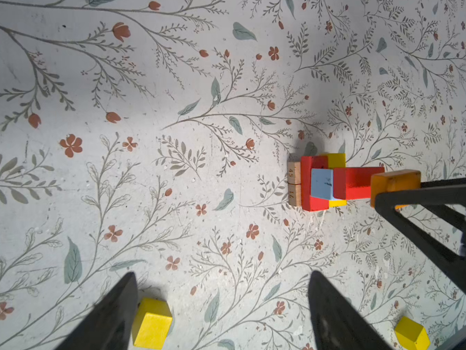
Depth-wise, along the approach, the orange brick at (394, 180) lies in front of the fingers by 0.110 m.
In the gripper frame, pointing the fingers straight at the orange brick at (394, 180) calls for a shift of 0.154 m to the right and 0.025 m down.
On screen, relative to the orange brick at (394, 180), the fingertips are lower.
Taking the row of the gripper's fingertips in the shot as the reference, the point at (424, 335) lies below it.
